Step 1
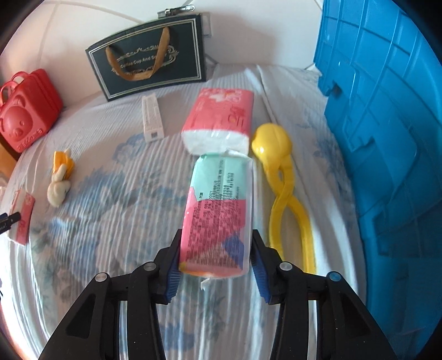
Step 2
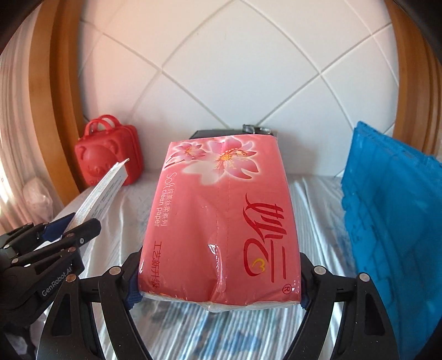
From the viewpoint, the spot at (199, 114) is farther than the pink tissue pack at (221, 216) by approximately 53.8 cm.
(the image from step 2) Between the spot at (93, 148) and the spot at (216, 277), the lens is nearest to the spot at (216, 277).
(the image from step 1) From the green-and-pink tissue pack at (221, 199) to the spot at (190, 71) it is 36.5 cm.
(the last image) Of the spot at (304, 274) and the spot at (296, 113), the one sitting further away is the spot at (296, 113).
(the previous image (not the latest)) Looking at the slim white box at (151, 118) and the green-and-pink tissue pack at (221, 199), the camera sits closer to the green-and-pink tissue pack.
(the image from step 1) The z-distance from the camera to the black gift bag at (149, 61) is 28.3 cm.
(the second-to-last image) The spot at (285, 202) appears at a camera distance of 17.9 cm.
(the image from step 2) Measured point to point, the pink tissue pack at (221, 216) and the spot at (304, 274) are 5.1 cm apart.
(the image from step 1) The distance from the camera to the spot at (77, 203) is 21.6 cm.
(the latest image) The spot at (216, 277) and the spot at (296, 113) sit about 66.8 cm from each other.
